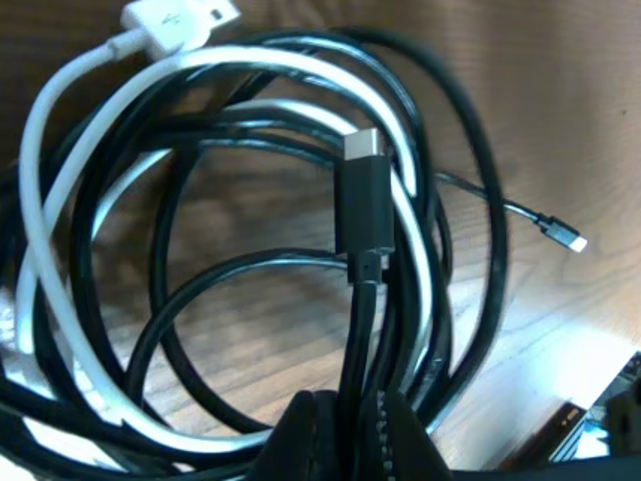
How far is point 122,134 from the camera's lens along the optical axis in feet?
0.39

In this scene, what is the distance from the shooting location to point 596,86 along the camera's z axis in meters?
0.33

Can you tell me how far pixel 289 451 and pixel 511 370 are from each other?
0.34m

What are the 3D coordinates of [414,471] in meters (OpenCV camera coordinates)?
(0.012, 0.030, 0.063)

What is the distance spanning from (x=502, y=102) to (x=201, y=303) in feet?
0.60

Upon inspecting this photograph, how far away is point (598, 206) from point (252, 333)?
1.193 ft

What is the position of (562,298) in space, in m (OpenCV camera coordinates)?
(0.209, 0.051, 0.407)

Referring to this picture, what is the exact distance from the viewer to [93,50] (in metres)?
0.11

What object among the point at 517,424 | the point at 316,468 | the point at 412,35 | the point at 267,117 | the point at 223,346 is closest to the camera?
the point at 316,468

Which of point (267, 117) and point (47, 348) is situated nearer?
point (47, 348)

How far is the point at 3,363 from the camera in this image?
120 mm

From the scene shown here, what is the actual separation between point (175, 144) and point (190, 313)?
0.05 m

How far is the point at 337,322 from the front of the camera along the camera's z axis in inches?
7.88

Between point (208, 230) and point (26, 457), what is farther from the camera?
point (208, 230)

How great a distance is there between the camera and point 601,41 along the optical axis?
1.039 ft

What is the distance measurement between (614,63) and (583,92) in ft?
0.19

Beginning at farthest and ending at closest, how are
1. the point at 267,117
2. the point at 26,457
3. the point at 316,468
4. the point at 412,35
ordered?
the point at 412,35, the point at 267,117, the point at 26,457, the point at 316,468

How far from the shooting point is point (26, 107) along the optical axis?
10.8 cm

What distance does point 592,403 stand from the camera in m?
0.62

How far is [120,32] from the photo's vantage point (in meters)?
0.12

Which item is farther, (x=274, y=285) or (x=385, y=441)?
(x=274, y=285)

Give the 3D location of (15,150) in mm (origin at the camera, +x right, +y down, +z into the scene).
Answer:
(-66, -19, 109)

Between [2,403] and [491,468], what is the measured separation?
389 mm
